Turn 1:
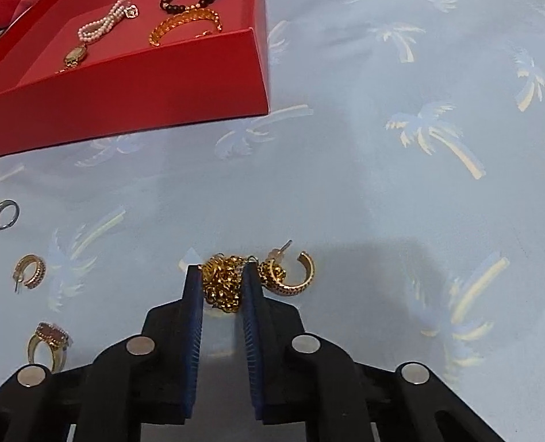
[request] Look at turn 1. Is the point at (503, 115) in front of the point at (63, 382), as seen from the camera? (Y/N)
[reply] N
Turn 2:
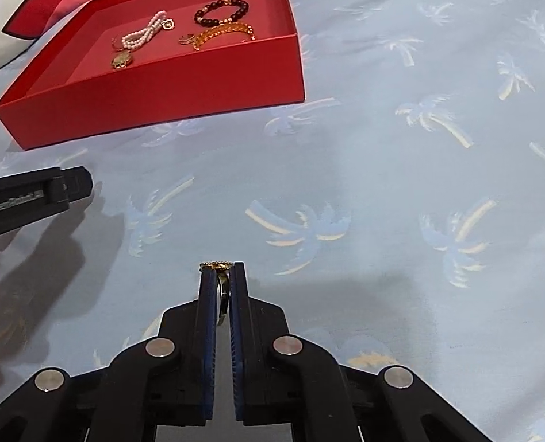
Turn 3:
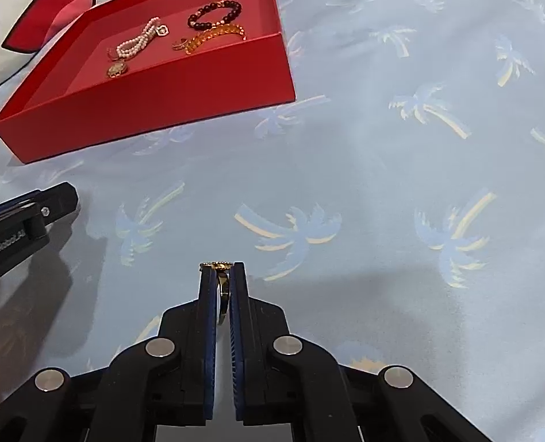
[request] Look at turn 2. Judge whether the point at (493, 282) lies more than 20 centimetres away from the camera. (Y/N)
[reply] N
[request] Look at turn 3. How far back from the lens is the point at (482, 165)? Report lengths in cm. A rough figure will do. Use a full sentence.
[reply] The camera sees the point at (482, 165) at a depth of 16 centimetres.
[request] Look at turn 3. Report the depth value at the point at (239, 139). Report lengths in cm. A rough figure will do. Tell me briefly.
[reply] The point at (239, 139) is at a depth of 21 centimetres.
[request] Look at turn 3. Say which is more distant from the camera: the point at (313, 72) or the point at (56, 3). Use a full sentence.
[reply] When the point at (313, 72) and the point at (56, 3) are compared by camera distance, the farther is the point at (56, 3).
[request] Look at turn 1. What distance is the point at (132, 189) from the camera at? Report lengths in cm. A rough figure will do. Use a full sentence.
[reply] The distance from the camera to the point at (132, 189) is 16 centimetres.
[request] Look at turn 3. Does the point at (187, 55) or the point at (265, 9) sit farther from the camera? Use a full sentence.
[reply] Depth comparison of the point at (187, 55) and the point at (265, 9): the farther is the point at (265, 9).
